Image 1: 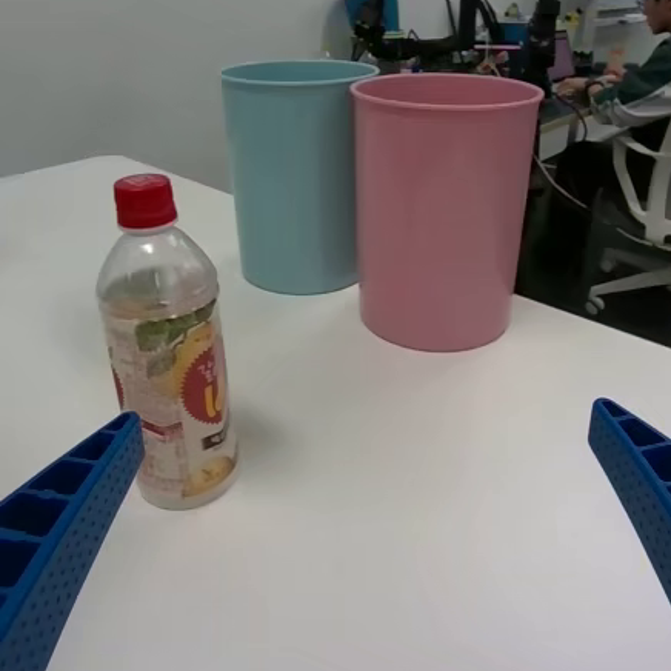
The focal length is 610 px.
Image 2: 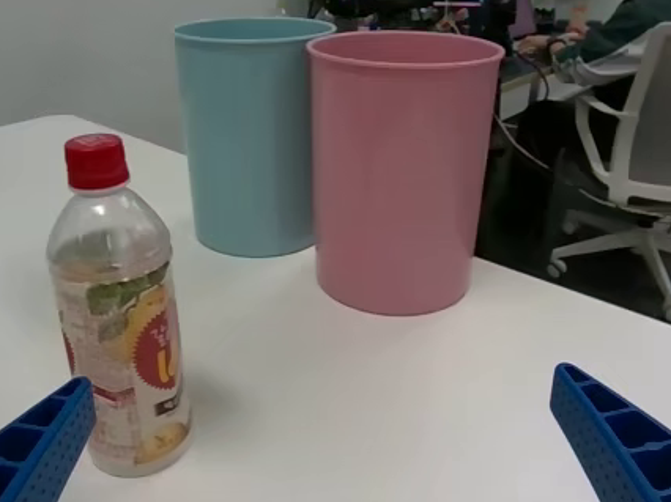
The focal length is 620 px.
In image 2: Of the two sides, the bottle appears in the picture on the left.
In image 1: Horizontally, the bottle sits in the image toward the left.
